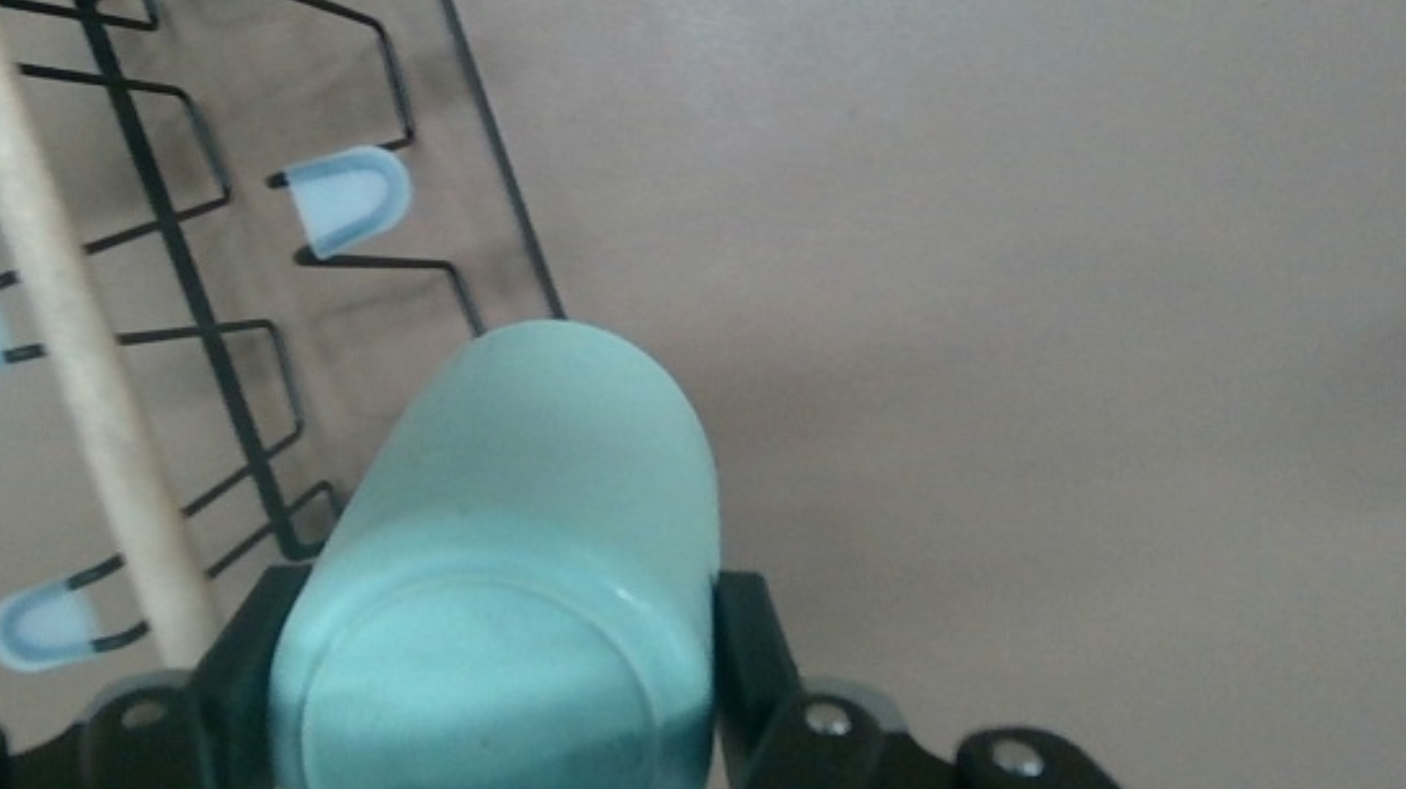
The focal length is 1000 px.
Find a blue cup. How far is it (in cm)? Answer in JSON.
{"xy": [491, 674], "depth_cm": 12.1}
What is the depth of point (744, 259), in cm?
35.5
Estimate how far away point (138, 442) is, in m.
0.18
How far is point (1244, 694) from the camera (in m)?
0.35
